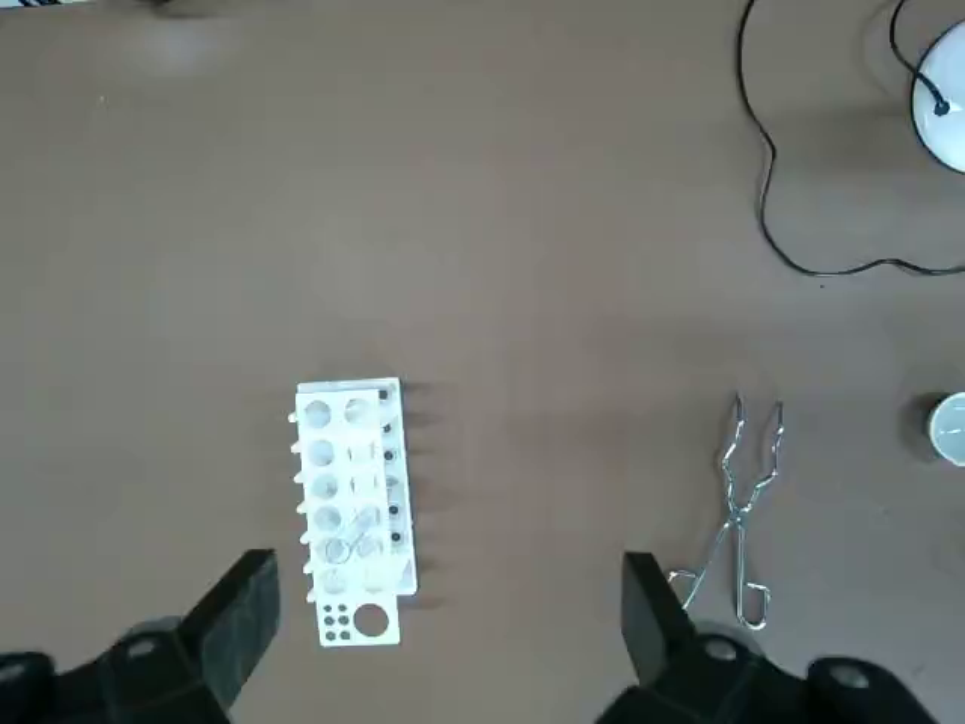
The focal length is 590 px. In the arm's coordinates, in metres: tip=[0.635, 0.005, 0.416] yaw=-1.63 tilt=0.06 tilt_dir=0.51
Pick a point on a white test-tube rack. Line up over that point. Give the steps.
White test-tube rack: at (355, 512)
Spot straight below the gripper: (498, 390)
Error right in the image ≈ -0.119 m
Error up in the image ≈ -0.093 m
Image right, in the arm's axes = (cos(yaw), sin(yaw)) = (cos(-1.63), sin(-1.63)) = (-0.059, -0.998)
Image up, in the arm's axes = (-sin(yaw), cos(yaw)) = (0.998, -0.059)
Move = error right × image right + error up × image up = -0.119 × (-0.059, -0.998) + (-0.093) × (0.998, -0.059) = (-0.086, 0.124) m
Goal = tip + move = (0.635, 0.005) + (-0.086, 0.124) = (0.549, 0.129) m
Length of the move = √((-0.086)² + 0.124²) = 0.151 m
Lined up before the move (within 0.02 m)? 0.151 ≥ 0.02, so no
